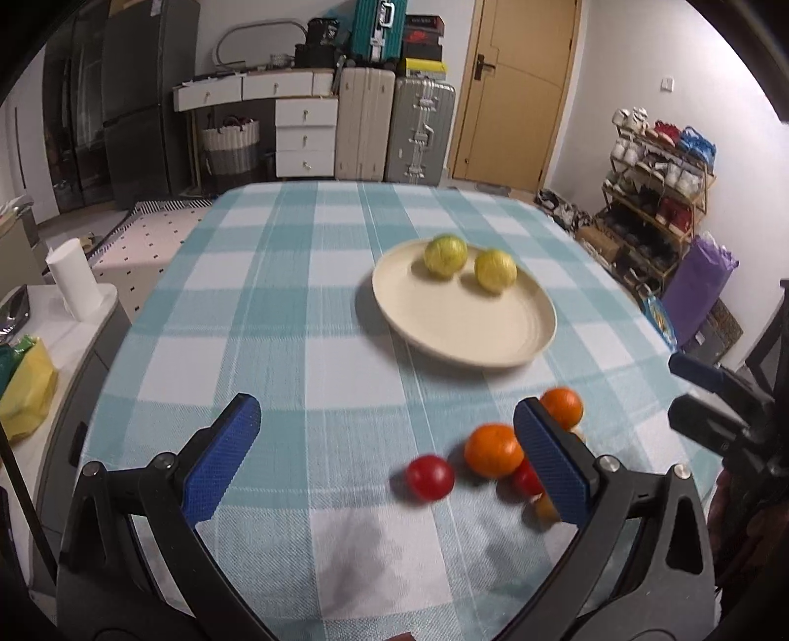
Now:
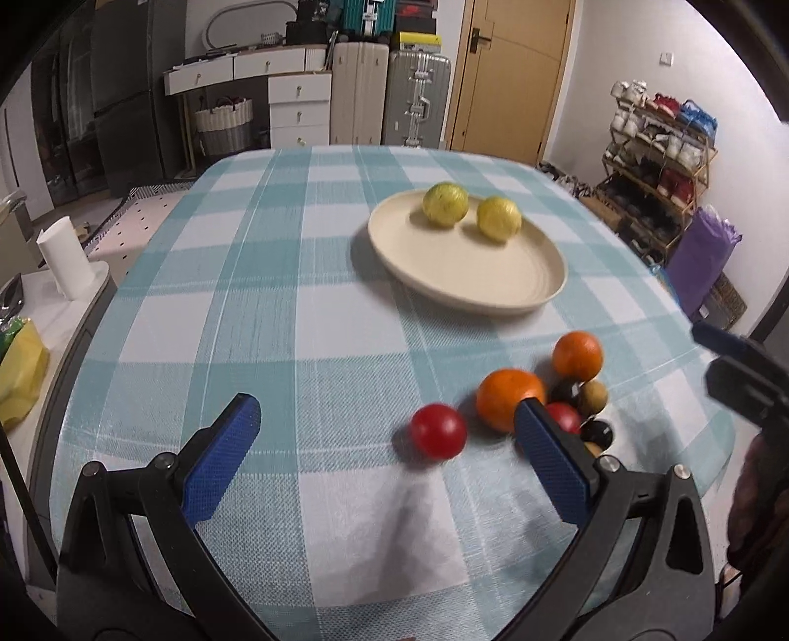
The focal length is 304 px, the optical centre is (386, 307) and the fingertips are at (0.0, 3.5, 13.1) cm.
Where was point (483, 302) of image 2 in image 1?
[475, 361]
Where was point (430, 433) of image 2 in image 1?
[422, 478]
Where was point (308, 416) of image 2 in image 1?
[317, 460]
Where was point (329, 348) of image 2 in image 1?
[335, 399]
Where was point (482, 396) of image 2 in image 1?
[469, 448]
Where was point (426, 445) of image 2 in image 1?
[419, 488]
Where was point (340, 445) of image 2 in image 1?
[344, 486]
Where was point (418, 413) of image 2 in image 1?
[413, 462]
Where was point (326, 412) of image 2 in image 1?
[333, 458]
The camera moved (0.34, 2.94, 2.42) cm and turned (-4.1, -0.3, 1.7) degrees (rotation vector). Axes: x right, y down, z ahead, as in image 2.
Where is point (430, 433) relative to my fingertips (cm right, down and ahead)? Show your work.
In image 1: (422, 478)
Lens distortion: too large to triangulate
Estimated depth ≈ 14.7 cm
Right of the camera ≈ 2.3 cm
Down from the camera ≈ 6.5 cm
From the fingertips = (right, down, depth) - fingertips = (2.3, 6.5, 14.7) - (0.0, 3.5, 13.1) = (2.3, 3.0, 1.6) cm
Is that point where the fingertips would close? no
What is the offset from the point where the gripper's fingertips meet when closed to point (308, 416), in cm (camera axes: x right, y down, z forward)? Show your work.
In image 1: (317, 460)
Lens distortion: too large to triangulate
Estimated depth ≈ 17.9 cm
Right of the camera ≈ -4.9 cm
Down from the camera ≈ 6.9 cm
From the fingertips = (right, down, depth) - fingertips = (-4.9, 6.9, 17.9) - (0.0, 3.5, 13.1) = (-4.9, 3.4, 4.8) cm
Is that point where the fingertips would close? no
